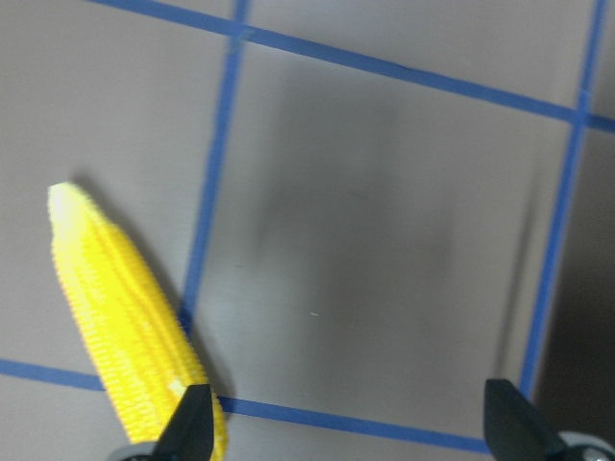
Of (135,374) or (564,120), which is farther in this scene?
(564,120)

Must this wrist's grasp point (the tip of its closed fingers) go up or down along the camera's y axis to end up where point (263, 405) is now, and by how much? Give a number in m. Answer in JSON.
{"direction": "down", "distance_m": 0.057}

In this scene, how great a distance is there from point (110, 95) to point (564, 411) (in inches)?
14.58

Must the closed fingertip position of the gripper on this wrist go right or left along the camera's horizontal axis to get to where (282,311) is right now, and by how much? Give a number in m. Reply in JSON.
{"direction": "left", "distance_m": 0.031}

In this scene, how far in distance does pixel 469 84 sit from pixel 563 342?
0.621 feet

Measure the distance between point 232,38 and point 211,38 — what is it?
0.042 feet

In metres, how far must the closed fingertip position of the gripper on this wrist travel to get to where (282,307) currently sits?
0.137

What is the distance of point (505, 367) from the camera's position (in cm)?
30.6

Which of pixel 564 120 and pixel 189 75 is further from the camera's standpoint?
pixel 564 120

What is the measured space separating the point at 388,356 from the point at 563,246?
14.3 cm

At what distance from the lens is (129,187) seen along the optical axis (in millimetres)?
282

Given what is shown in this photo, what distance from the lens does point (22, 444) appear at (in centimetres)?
28.2

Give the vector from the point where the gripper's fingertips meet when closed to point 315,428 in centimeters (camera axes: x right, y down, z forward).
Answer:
(-0.9, 7.4, 13.7)

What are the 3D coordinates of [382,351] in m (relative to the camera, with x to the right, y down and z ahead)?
(0.049, 0.080, 0.299)

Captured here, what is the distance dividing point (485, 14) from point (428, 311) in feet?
0.664

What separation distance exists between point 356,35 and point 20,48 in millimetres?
210

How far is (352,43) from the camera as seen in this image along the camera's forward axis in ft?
0.953

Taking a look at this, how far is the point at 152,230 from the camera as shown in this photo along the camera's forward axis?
0.931 feet

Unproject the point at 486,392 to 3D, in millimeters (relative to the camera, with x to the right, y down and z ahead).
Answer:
(56, 51, 142)

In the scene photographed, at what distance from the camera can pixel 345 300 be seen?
0.972 feet

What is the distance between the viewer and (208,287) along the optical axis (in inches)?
11.36

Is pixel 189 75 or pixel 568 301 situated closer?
pixel 189 75

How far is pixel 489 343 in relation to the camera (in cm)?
30.4

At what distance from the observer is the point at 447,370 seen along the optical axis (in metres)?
0.303

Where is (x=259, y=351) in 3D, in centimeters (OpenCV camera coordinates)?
(-3.3, 7.9, 29.3)
